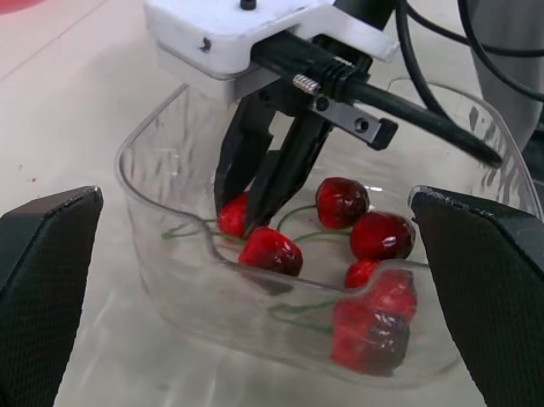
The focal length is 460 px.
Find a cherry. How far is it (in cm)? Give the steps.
Position in the image: (343, 200)
Edge pixels: (316, 203), (368, 203)
Size in pixels = 368 - 316 = 52 px
Real size ~ 2.8 cm
Depth = focal length * real size / size in pixels = 460 * 2.8 / 52 = 24.8 cm
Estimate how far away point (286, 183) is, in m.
0.22
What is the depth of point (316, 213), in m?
0.27
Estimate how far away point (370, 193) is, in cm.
28.5
